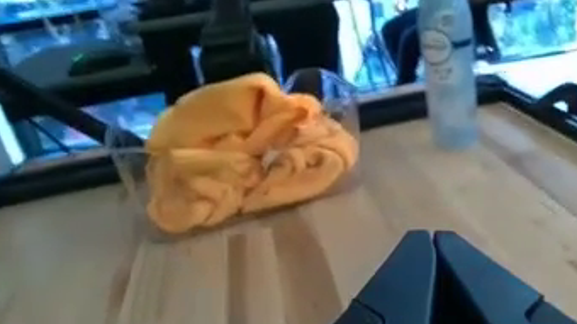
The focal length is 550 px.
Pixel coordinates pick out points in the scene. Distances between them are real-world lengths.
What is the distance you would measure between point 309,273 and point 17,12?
3598 millimetres

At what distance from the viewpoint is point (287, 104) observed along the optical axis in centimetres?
54.3

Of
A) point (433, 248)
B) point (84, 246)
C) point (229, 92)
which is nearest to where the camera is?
point (433, 248)

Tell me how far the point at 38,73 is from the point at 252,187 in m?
0.922

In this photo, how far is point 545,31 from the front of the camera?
3722 mm

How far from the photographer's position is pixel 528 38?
3.732 meters

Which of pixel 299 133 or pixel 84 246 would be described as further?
pixel 84 246

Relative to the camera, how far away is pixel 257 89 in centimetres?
53.8

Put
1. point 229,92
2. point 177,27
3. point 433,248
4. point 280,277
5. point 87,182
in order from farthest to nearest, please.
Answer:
1. point 177,27
2. point 87,182
3. point 229,92
4. point 280,277
5. point 433,248

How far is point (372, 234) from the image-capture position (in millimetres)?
509

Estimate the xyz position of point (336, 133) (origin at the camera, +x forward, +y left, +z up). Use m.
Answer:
(0.563, -0.051, 0.029)

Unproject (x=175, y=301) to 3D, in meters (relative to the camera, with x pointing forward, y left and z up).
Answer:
(0.480, 0.091, -0.116)

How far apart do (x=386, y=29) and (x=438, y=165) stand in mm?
3004

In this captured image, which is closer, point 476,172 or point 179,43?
point 476,172

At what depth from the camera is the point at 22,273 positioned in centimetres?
58.6

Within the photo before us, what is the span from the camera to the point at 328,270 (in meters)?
0.471

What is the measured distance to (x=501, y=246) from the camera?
1.459 ft

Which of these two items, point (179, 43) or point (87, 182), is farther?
point (179, 43)

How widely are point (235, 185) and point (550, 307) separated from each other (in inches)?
19.40

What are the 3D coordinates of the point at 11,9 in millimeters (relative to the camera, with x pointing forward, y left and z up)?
(3542, 1600, 897)

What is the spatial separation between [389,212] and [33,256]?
368 mm

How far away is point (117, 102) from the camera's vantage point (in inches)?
48.82

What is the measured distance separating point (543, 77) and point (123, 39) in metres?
2.877
